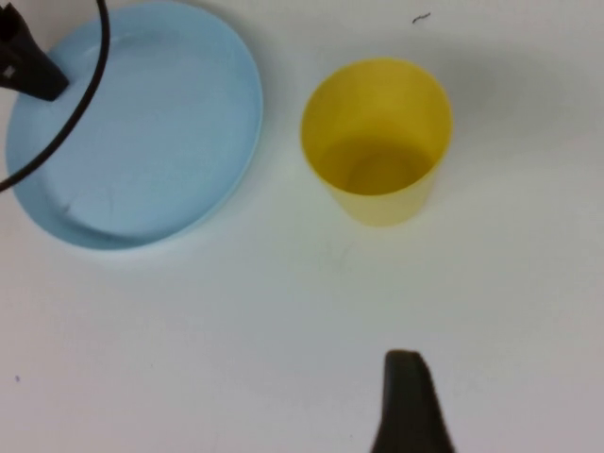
<question>How far is the plate at (133, 124) from where the picture was taken?</question>
<answer>The camera is 425 mm from the plate at (133, 124).</answer>
<question>I want to know how far the cup at (377, 142) is from the camera.</question>
<answer>Around 374 mm.</answer>
<question>Which has more distance from the camera: pixel (147, 138) or pixel (567, 401)?</question>
<answer>Pixel (147, 138) is the farther one.</answer>
<question>Find the distance between pixel (305, 48) and the camera.</question>
<answer>419 mm or so.</answer>
<question>Kindly provide the distance between the cup at (377, 142) and the plate at (133, 124).</question>
<answer>I get 183 mm.</answer>
<question>distance from camera to pixel (179, 114)?</question>
<answer>The depth is 420 mm.</answer>
<question>What's the length of the vector from pixel (177, 335) to pixel (567, 401)?</question>
<answer>It's about 240 mm.</answer>
